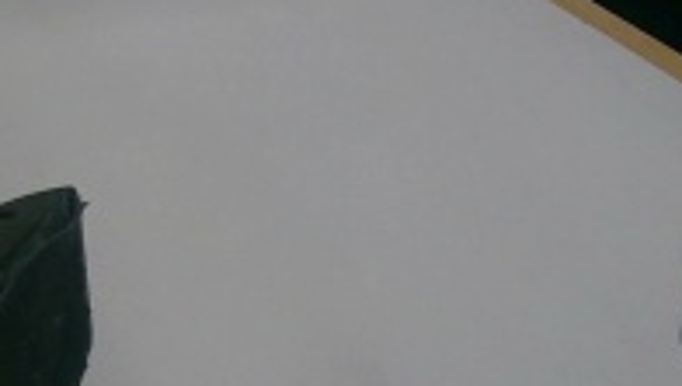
Which is nearer to us in this shot, the point at column 631, row 314 or the point at column 488, row 126?

point at column 631, row 314

So is the point at column 189, row 311 further from the camera than 100 millimetres, would you say?

Yes

How far does the point at column 311, row 227 lie from the point of view of this shot (millimeters)? Leave out the unit.

259

Which sits closer to the camera, the point at column 210, row 85 or the point at column 628, row 342, in this frame?

point at column 628, row 342

